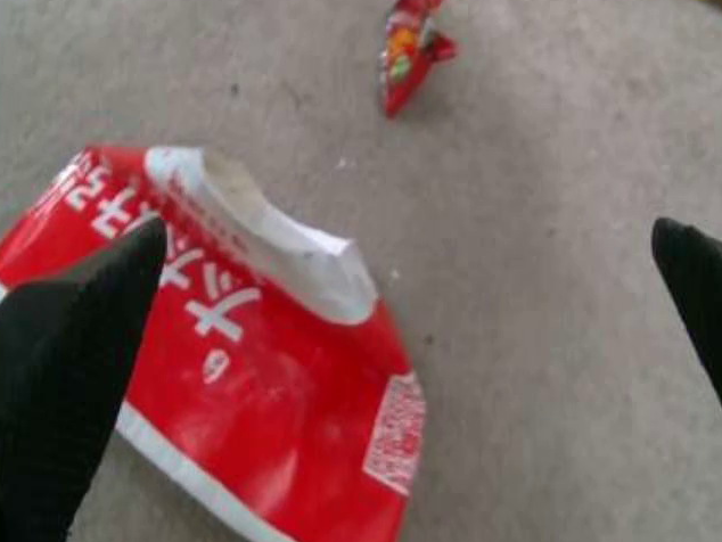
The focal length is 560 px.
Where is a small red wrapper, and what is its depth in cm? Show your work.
Location: (417, 44)
Edges: (382, 54), (456, 54)
Size in pixels = 456 - 382 = 74 px
Physical size: about 4.4 cm
Distance from the camera = focal length * physical size / size in pixels = 560 * 4.4 / 74 = 33.3 cm
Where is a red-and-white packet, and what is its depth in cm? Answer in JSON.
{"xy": [273, 401], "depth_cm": 19.8}
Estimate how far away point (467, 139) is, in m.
0.318
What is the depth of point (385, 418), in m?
0.202
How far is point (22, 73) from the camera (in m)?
0.256
